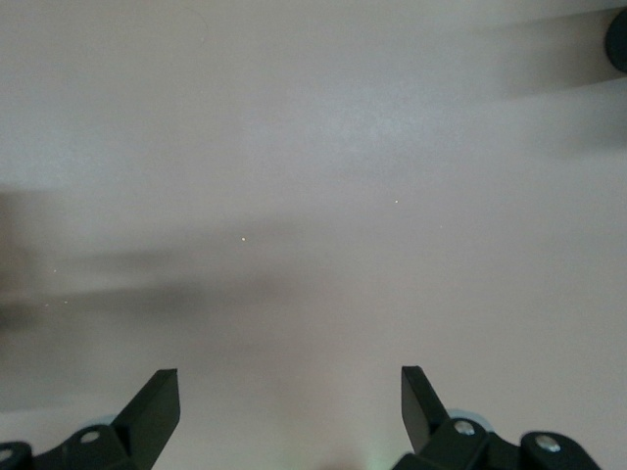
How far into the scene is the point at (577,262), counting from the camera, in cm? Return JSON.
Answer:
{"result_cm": 60.4}
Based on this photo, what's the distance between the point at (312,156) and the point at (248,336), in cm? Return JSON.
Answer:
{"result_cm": 31.2}
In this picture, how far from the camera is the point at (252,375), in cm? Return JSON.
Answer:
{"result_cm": 64.3}
